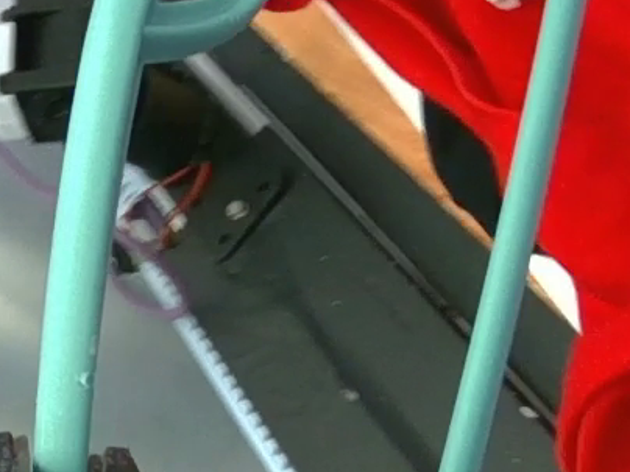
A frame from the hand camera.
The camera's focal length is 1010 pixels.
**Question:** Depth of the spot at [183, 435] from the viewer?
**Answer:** 617 millimeters

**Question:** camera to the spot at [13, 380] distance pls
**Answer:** 752 millimeters

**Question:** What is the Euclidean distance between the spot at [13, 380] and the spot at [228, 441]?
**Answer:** 244 millimeters

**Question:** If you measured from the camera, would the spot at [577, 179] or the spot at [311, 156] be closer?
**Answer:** the spot at [577, 179]

